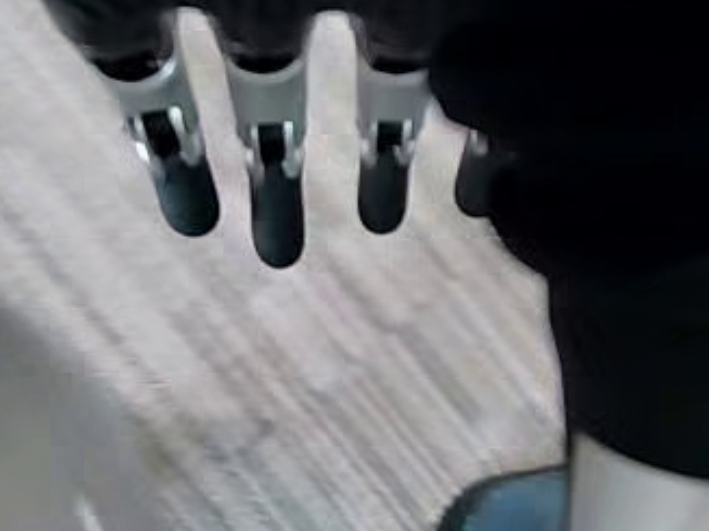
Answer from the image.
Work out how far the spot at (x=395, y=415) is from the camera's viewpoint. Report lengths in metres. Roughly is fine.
about 0.60 m
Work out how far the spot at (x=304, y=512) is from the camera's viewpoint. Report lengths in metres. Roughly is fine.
about 0.54 m
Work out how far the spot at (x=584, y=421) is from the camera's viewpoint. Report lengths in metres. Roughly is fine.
about 0.07 m
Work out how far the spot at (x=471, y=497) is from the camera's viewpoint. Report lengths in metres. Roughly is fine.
about 0.59 m
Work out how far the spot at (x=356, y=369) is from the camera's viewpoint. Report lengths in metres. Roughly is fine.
about 0.60 m
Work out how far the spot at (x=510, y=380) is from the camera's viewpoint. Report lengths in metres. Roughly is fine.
about 0.66 m
